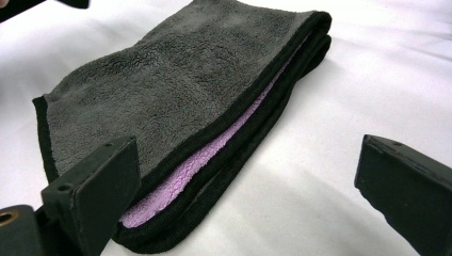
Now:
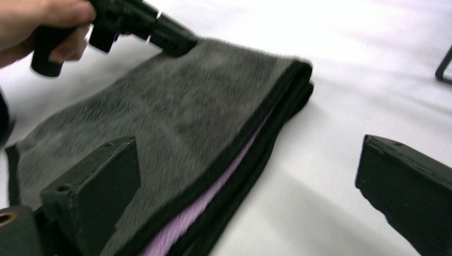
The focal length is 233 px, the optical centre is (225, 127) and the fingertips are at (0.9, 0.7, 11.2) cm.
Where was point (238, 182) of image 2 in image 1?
[257, 125]
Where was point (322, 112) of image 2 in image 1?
[339, 66]
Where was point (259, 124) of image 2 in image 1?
[278, 71]
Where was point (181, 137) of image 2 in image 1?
[201, 85]
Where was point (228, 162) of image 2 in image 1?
[248, 105]
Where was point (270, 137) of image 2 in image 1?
[288, 83]
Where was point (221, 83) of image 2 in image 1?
[240, 39]
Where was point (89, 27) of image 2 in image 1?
out of view
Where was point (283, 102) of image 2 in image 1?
[301, 52]
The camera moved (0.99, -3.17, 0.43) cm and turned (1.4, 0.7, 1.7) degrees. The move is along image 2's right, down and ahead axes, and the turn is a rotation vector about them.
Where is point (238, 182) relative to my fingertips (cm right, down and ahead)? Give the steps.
In image 1: (257, 125)
Lens distortion: small
Without the rotation = (257, 125) rotated by (-1.4, -0.7, -1.7) degrees = (254, 130)
Disparity in y = 130 - 182 = -52 px
Pixels from centre = 130 - 127 = 3 px
Depth = (focal length * move down - pixels from centre * move ahead) / disparity = (233 * (-3.17) - 3 * 0.43) / (-52) = (-738.61 - 1.29) / (-52) = -739.9 / (-52) = 14.2 cm
Right of the camera = (x - centre x) * depth / focal length = (238 - 225) * 14.2 / 233 = 0.8 cm
Down from the camera = (y - centre y) * depth / focal length = (182 - 127) * 14.2 / 233 = 3.4 cm
Offset = (right, down, depth) - fingertips = (0.8, 3.4, 14.2) - (0.9, 0.7, 11.2) = (-0.1, 2.7, 3.0) cm
Would the fingertips close on that exact spot? no
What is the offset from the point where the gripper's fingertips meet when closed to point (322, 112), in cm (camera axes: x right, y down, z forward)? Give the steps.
In image 1: (339, 66)
Lens distortion: small
Without the rotation = (339, 66) rotated by (-1.4, -0.7, -1.7) degrees = (333, 69)
Disparity in y = 69 - 112 = -43 px
Pixels from centre = 69 - 127 = -58 px
Depth = (focal length * move down - pixels from centre * move ahead) / disparity = (233 * (-3.17) - (-58) * 0.43) / (-43) = (-738.61 - (-24.94)) / (-43) = -713.67 / (-43) = 16.6 cm
Right of the camera = (x - centre x) * depth / focal length = (322 - 225) * 16.6 / 233 = 6.9 cm
Down from the camera = (y - centre y) * depth / focal length = (112 - 127) * 16.6 / 233 = -1.1 cm
Offset = (right, down, depth) - fingertips = (6.9, -1.1, 16.6) - (0.9, 0.7, 11.2) = (6.0, -1.8, 5.4) cm
Would the fingertips close on that exact spot? no
